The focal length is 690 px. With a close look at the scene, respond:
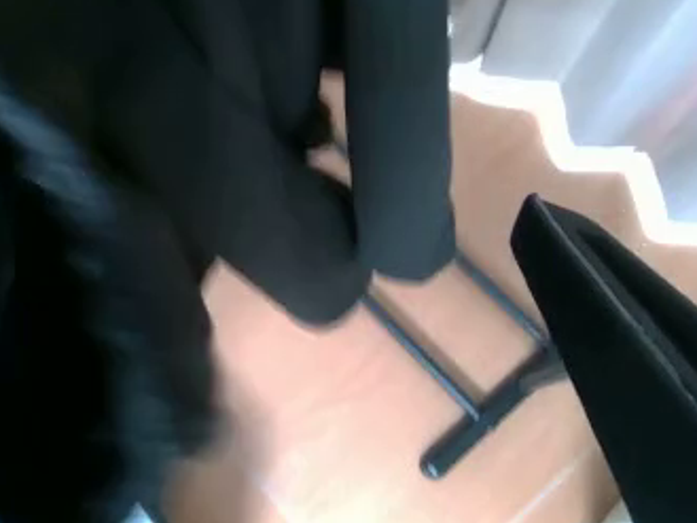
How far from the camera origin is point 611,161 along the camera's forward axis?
1291 millimetres

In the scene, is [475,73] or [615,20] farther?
[475,73]

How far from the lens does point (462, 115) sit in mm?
1311

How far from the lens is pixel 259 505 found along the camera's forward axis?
3.699 feet

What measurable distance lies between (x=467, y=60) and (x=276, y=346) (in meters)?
0.60

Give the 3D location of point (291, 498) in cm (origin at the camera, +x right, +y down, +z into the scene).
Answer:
(-9.5, 38.6, 113.3)

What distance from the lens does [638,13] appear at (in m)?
0.98

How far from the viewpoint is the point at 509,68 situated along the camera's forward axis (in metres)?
1.26

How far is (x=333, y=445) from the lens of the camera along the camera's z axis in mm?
1156

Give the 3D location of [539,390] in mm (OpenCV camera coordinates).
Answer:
(297, 207, 1191)

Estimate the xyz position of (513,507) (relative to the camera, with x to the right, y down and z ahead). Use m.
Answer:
(0.249, 0.382, 1.146)

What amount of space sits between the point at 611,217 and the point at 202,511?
0.84 m

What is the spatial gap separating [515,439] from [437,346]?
0.19 metres

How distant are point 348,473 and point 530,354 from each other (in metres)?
0.35

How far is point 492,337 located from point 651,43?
49.3 centimetres

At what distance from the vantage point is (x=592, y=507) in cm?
115.3

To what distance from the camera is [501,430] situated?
46.21 inches

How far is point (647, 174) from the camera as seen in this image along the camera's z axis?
1268 millimetres

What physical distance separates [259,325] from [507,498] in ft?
1.56
